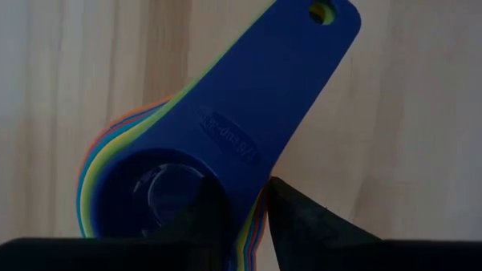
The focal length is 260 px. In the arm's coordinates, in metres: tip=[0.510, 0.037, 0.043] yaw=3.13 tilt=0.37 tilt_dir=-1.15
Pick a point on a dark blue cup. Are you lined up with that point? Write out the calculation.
Dark blue cup: pixel (233, 136)
Spot straight below the gripper: (251, 191)
Offset right in the picture ≈ -0.003 m
Offset up in the picture ≈ 0.022 m
Picture right, in the arm's axes = (cos(yaw), sin(yaw)) = (cos(3.13), sin(3.13)) = (-1.000, 0.012)
Picture up, in the arm's axes = (-sin(yaw), cos(yaw)) = (-0.012, -1.000)
Move = offset right · picture right + offset up · picture up = -0.003 · (-1.000, 0.012) + 0.022 · (-0.012, -1.000) = (0.003, -0.022) m
Goal = tip + move = (0.510, 0.037) + (0.003, -0.022) = (0.513, 0.015) m
Distance to move = √(0.003² + (-0.022)²) = 0.022 m
Lined up (within 0.02 m)? 0.022 ≥ 0.02, so no
